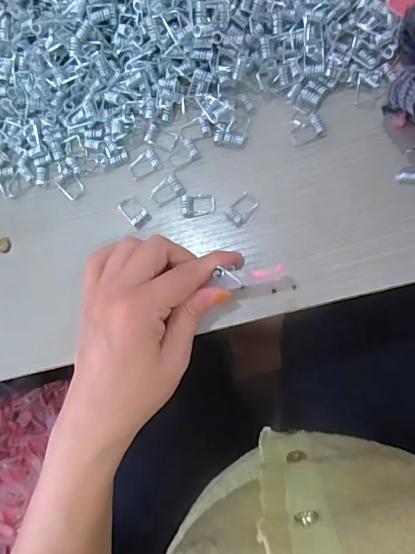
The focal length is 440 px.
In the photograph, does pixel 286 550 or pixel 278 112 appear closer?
pixel 286 550

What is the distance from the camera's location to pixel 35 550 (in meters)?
0.264

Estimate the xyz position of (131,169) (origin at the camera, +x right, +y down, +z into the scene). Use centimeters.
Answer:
(-5.5, -7.8, 31.5)

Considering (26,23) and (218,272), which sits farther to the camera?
(26,23)

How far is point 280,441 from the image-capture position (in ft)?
1.250

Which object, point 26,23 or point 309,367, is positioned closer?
point 26,23

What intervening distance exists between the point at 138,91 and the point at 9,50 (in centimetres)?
10.8

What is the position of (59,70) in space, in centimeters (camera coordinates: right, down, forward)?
(-10.7, -14.9, 31.5)

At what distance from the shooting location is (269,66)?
0.987ft

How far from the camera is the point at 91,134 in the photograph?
319 mm

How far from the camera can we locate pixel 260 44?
29.8 cm

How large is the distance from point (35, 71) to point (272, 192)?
0.636 feet

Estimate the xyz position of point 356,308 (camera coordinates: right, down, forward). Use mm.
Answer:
(180, 38, 531)

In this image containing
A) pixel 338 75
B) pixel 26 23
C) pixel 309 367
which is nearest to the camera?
pixel 338 75

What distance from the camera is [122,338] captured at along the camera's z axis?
0.806 feet

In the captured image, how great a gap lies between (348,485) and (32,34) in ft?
1.275

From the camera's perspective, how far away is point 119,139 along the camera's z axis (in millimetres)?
316

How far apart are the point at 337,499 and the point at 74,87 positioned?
33.2cm

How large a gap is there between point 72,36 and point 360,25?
0.199 m

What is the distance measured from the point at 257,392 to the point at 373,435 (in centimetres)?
14.0

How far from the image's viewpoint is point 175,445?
0.514 m

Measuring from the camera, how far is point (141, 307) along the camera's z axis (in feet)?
0.807

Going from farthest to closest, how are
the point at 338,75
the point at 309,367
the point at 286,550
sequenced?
the point at 309,367
the point at 338,75
the point at 286,550
